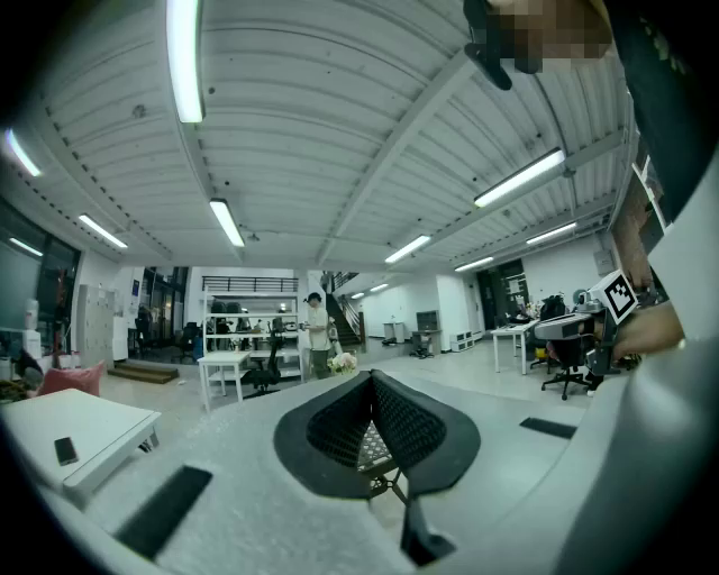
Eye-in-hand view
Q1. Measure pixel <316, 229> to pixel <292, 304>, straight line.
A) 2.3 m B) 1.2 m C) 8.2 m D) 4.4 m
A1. A

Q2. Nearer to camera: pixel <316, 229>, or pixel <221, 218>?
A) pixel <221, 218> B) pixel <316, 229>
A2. A

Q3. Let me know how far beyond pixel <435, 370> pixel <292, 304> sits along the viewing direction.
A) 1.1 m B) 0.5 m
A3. A

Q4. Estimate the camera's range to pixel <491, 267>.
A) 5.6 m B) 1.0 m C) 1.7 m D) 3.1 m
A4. A

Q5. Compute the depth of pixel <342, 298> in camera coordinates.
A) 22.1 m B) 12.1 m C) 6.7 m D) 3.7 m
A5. C

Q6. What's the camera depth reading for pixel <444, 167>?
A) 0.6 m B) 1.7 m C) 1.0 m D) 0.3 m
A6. B

